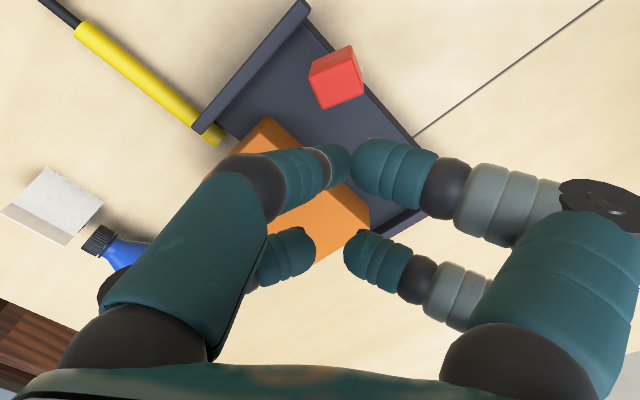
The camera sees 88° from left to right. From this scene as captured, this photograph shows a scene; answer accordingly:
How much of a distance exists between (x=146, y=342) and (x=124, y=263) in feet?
1.148

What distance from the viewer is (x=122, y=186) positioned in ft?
1.087

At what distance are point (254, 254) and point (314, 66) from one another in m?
0.144

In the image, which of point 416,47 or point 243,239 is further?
point 416,47

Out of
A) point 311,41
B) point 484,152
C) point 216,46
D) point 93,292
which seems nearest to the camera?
point 311,41

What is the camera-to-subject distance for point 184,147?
299 mm

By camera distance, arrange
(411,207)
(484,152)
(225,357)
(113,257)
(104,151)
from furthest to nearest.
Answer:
1. (225,357)
2. (113,257)
3. (104,151)
4. (484,152)
5. (411,207)

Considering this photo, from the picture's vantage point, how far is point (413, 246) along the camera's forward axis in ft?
1.176

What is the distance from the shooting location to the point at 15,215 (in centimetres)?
30.1

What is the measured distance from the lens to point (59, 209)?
0.324 m

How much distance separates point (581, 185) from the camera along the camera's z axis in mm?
71

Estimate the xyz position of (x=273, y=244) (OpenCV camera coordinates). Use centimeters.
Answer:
(-1.5, 1.5, 10.9)

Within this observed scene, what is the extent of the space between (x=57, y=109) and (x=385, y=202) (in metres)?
0.295

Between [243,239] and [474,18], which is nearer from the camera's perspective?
[243,239]

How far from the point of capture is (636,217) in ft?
0.207

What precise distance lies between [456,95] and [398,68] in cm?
5.1

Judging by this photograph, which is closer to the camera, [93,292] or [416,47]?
[416,47]

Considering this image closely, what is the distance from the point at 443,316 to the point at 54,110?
0.343 m

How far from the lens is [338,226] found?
27.3cm

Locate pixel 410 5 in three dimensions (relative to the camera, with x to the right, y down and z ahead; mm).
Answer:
(61, -130, 221)

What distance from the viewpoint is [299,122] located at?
0.833 feet

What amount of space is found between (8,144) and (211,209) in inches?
14.56

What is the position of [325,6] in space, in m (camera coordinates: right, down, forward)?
(0.004, -0.131, 0.224)
